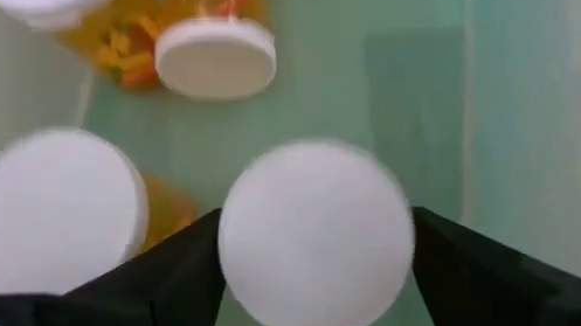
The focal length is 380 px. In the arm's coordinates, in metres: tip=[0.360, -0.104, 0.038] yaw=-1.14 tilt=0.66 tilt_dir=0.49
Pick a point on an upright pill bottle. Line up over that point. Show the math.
Upright pill bottle: pixel (317, 236)
Going straight down, the gripper lands at: (322, 225)
Offset right in the picture: about -0.002 m
Offset up in the picture: about -0.006 m
Picture right, in the arm's axes = (cos(yaw), sin(yaw)) = (cos(-1.14), sin(-1.14)) = (0.418, -0.909)
Picture up, in the arm's axes = (-sin(yaw), cos(yaw)) = (0.909, 0.418)
Move = offset right * picture right + offset up * picture up = -0.002 * (0.418, -0.909) + (-0.006) * (0.909, 0.418) = (-0.006, -0.001) m
Target = tip + move = (0.360, -0.104) + (-0.006, -0.001) = (0.354, -0.105) m
Distance to move = sqrt((-0.006)^2 + (-0.001)^2) = 0.006 m
Lined up before moving (within 0.02 m)? 0.006 < 0.02, so yes
